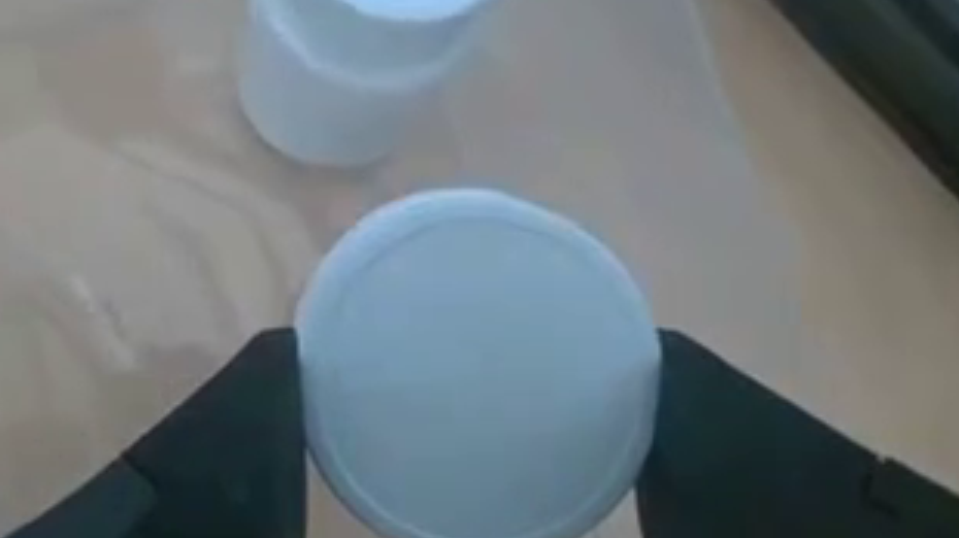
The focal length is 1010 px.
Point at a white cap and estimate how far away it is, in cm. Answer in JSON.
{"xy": [474, 329], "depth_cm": 9.7}
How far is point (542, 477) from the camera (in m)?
0.096
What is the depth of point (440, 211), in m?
0.099
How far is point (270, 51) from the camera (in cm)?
16.4
